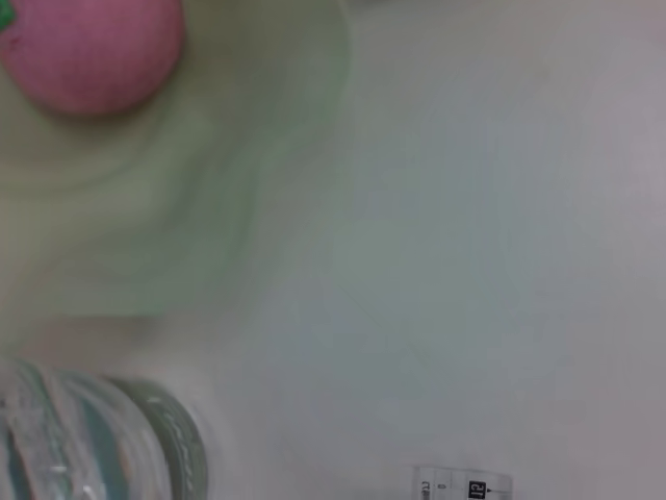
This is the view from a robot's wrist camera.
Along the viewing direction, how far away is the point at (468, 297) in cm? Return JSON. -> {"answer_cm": 23.1}
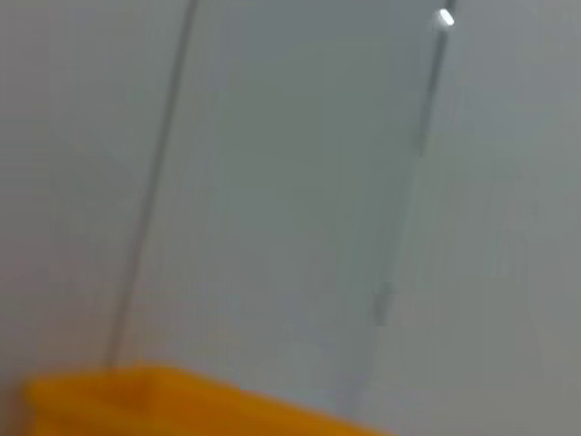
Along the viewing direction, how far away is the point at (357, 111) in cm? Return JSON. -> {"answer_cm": 81.1}
